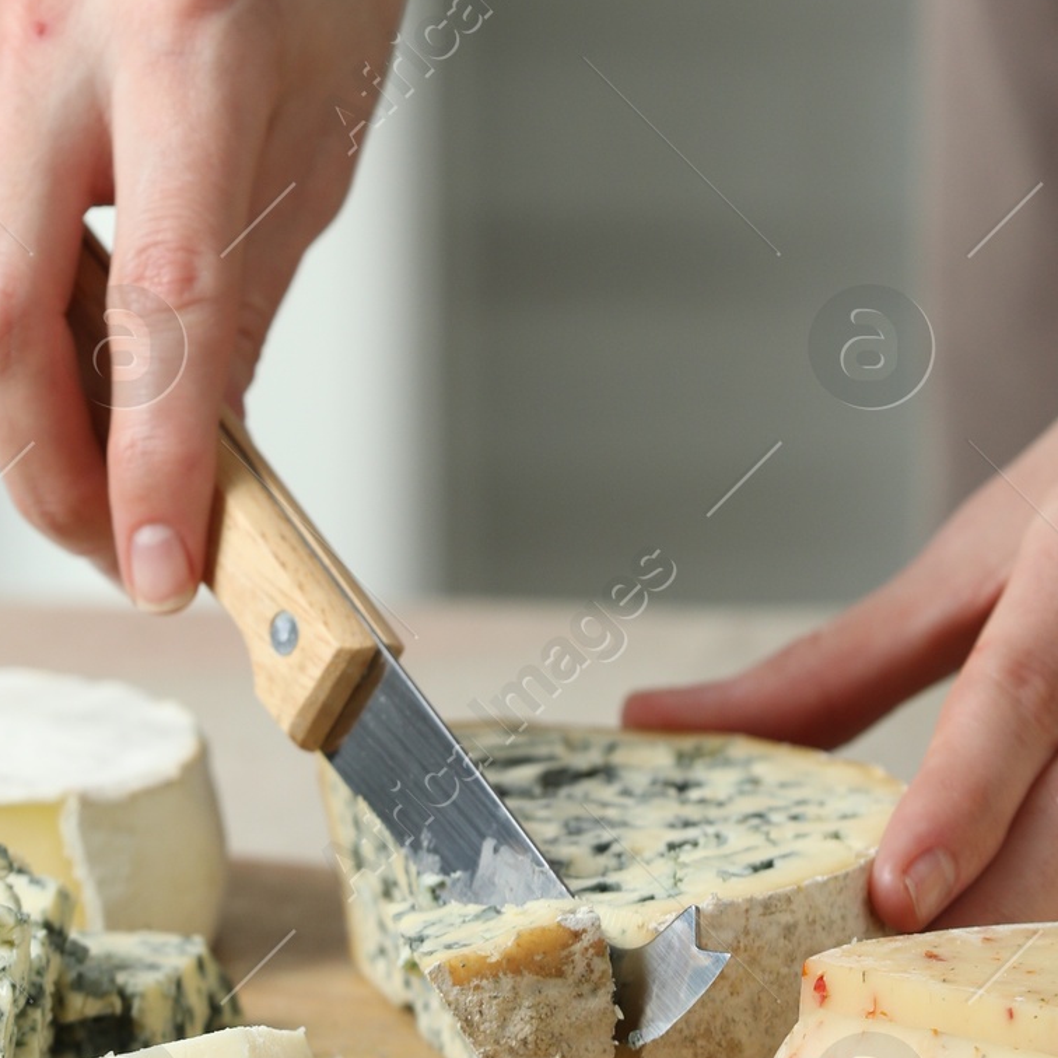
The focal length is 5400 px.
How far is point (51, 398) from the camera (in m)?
0.927
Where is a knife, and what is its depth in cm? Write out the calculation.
Pixel: (370, 697)
Opposite edges: (74, 280), (652, 1040)
Size in pixels = √((652 − 74)² + (1040 − 280)²) = 955 px
Physical size ≈ 15.8 cm
Depth = focal length × physical size / size in pixels = 5400 × 15.8 / 955 = 89.3 cm
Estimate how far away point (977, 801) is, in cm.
89.4
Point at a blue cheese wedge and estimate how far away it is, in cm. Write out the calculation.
Pixel: (626, 889)
Opposite edges: (391, 995), (900, 794)
Size in pixels = √((900 − 391)² + (995 − 794)²) = 547 px
Physical size ≈ 9.1 cm
Depth = focal length × physical size / size in pixels = 5400 × 9.1 / 547 = 89.8 cm
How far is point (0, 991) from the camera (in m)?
0.878
